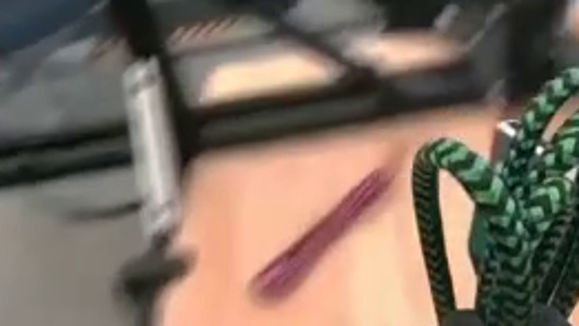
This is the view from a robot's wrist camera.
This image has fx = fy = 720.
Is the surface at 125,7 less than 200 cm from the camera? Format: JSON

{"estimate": true}

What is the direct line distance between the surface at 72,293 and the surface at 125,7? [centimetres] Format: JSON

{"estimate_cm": 146.5}

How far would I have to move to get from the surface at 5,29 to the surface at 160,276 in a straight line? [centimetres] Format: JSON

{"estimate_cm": 217.5}

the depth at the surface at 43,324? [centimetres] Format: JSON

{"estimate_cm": 192.0}

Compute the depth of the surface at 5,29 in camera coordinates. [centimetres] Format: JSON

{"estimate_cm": 257.2}

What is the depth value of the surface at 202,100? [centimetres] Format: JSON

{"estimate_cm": 81.4}

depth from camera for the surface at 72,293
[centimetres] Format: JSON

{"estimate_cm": 199.0}

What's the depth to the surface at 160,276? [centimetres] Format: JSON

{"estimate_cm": 61.3}

